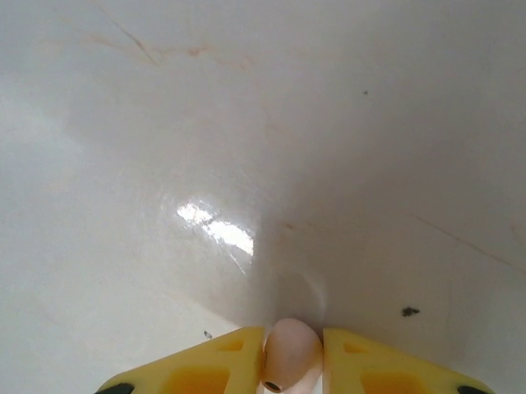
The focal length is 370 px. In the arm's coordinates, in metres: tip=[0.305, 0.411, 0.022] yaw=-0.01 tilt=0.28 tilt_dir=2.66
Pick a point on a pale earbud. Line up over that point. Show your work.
Pale earbud: pixel (292, 372)
Where the gripper would land: (294, 345)
Offset right in the image ≈ 0.003 m
Offset up in the image ≈ 0.001 m
Image right, in the arm's axes = (cos(yaw), sin(yaw)) = (cos(-0.01), sin(-0.01)) = (1.000, -0.010)
Image up, in the arm's axes = (-sin(yaw), cos(yaw)) = (0.010, 1.000)
Move = offset right · image right + offset up · image up = 0.003 · (1.000, -0.010) + 0.001 · (0.010, 1.000) = (0.003, 0.001) m
New position = tip + move = (0.305, 0.411) + (0.003, 0.001) = (0.308, 0.412) m
Distance to move = √(0.003² + 0.001²) = 0.003 m
Lined up already (within 0.02 m)? 0.003 < 0.02, so yes
